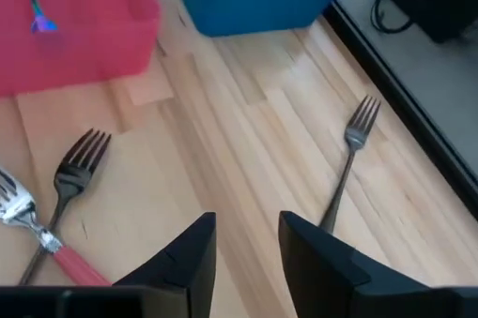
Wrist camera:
<question>Does the end effector need a leftward or rightward shift to align with the red-handled fork at (x=7, y=204)?</question>
<answer>Left</answer>
<question>Does the end effector need a leftward or rightward shift to align with the dark fork at (x=79, y=163)?</question>
<answer>Left</answer>
<question>How far to go forward till I'm level with the red-handled fork at (x=7, y=204)? Answer in cm.</question>
<answer>10.2 centimeters</answer>
